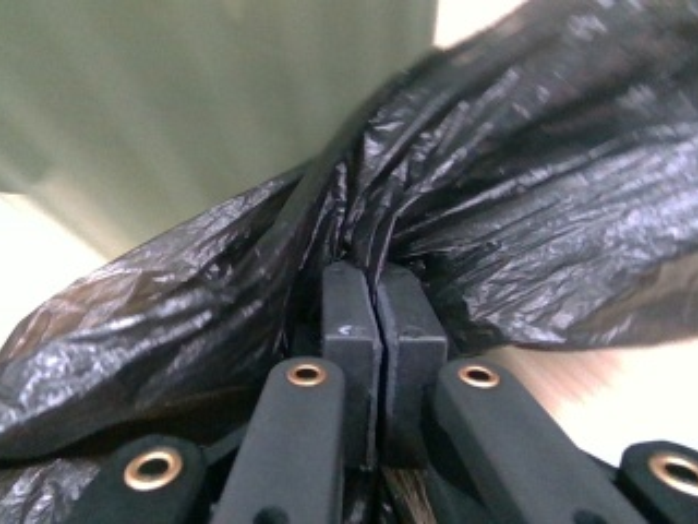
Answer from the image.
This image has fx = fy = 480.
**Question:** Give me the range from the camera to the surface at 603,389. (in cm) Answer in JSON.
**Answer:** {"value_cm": 15.1}

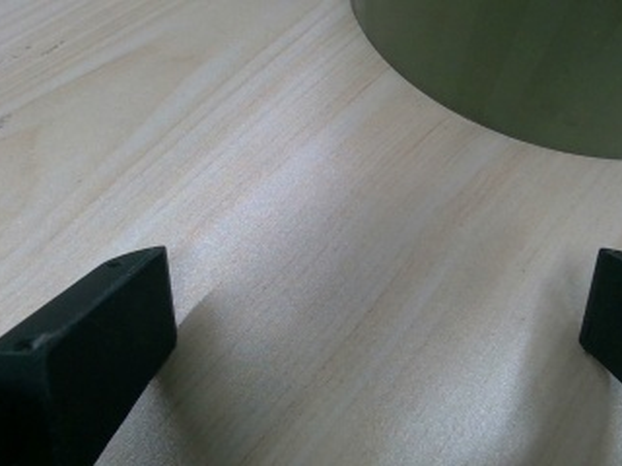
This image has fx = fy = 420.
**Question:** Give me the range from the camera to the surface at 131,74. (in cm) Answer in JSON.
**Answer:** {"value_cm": 13.9}

